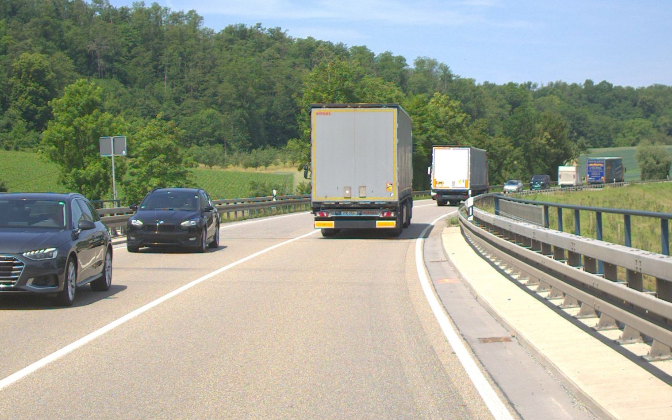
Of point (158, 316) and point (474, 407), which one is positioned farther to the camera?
point (158, 316)

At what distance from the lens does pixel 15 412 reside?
10.4 m

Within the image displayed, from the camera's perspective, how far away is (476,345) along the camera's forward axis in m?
15.1

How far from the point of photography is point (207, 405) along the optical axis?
1069 cm

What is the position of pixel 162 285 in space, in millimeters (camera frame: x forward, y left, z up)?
(23424, 2688, -1166)

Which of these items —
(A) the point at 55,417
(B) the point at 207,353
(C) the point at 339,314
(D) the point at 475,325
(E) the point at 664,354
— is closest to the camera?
(A) the point at 55,417

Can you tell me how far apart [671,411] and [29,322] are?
9315mm

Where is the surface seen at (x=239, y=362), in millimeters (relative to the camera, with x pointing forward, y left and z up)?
(13314, 848, -1335)

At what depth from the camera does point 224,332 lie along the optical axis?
53.1 ft

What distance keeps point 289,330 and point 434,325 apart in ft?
5.99

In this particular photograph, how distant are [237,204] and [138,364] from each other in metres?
48.4

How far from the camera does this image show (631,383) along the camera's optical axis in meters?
11.3

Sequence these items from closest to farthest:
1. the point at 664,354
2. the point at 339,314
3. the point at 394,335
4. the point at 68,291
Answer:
the point at 664,354, the point at 394,335, the point at 339,314, the point at 68,291

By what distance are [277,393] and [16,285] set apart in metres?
8.92

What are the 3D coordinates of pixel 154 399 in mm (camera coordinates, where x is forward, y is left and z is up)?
(11053, 1325, -1370)

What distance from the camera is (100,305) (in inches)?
768

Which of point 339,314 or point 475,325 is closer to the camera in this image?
point 475,325

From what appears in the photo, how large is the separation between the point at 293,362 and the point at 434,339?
2726 millimetres

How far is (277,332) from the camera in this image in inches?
638

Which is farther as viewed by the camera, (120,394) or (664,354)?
(664,354)

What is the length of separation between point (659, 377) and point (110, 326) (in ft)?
23.5

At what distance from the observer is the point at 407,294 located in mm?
22062

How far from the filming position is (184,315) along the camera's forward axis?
18093 mm
